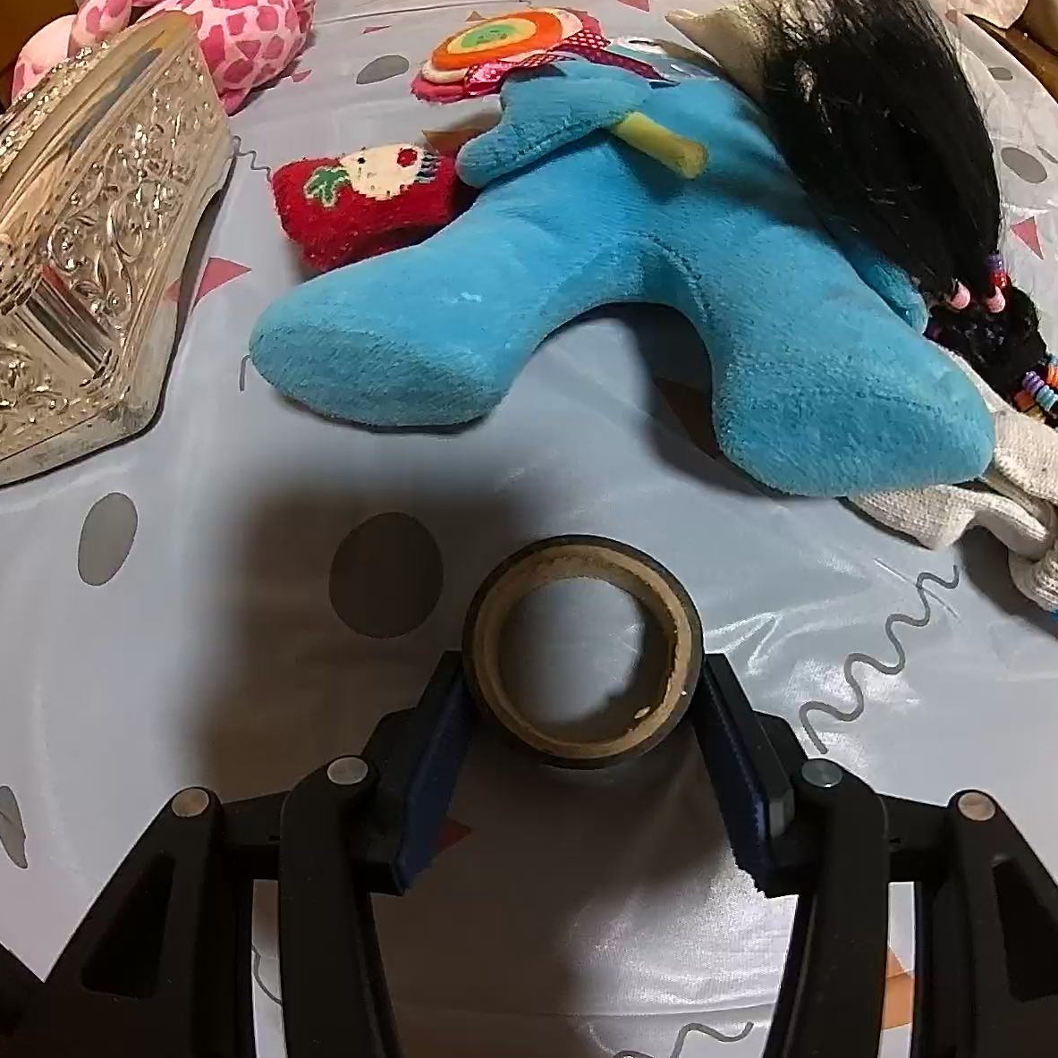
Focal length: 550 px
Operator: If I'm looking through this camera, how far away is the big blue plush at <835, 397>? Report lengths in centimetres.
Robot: ~9.8cm
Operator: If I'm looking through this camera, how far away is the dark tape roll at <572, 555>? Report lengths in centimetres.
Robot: ~12.0cm
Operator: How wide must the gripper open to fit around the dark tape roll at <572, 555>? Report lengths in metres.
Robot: ~0.050m
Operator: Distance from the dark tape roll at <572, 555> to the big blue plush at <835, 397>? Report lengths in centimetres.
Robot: ~6.5cm
